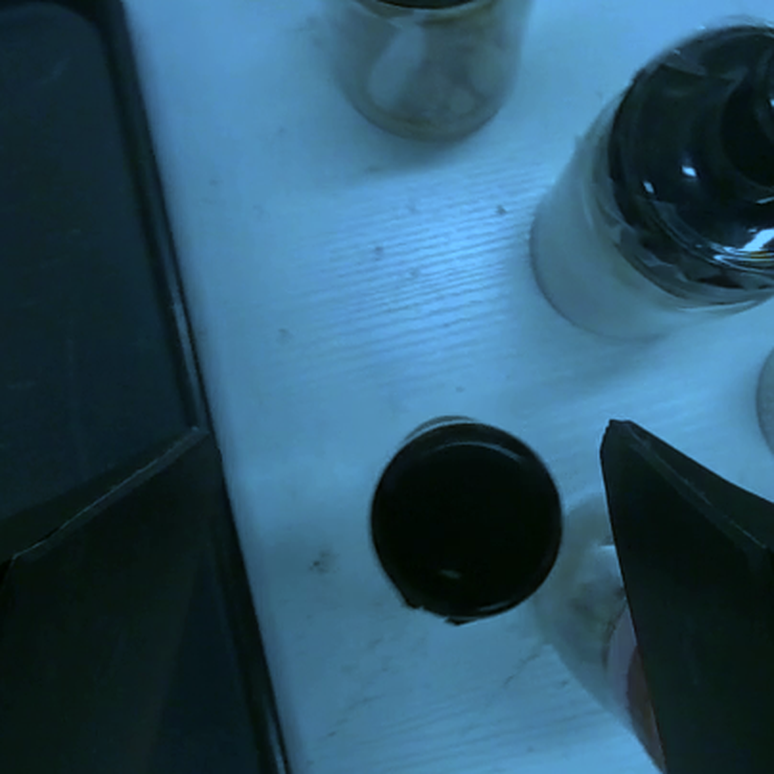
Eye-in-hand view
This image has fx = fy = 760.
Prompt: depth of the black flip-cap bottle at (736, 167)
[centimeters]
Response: approximately 14.5 cm

